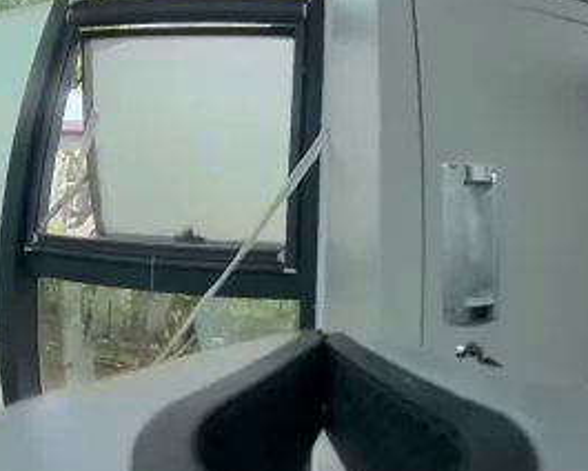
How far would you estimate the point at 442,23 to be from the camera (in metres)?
0.205

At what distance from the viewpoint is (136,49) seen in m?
1.014

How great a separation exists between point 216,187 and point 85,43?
2.400ft

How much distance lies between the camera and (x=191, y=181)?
3.468 feet

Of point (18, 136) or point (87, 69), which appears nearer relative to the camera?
point (18, 136)

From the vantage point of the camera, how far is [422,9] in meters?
0.206

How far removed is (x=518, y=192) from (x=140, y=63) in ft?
3.971

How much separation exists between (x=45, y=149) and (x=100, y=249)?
381 mm

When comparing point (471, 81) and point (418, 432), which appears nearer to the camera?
point (418, 432)

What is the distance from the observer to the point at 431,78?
0.206m

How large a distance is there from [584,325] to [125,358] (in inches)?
46.15

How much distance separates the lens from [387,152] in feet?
0.677

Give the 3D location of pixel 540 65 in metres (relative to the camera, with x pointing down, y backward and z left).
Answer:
(-0.130, -0.204, -0.199)

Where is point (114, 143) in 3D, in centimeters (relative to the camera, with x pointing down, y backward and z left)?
(-29.4, -105.9, 62.3)

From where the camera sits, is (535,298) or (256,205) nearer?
(535,298)

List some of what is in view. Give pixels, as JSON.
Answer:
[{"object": "window", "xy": [176, 154]}]

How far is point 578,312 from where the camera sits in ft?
0.672

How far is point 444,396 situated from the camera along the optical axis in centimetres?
7.1
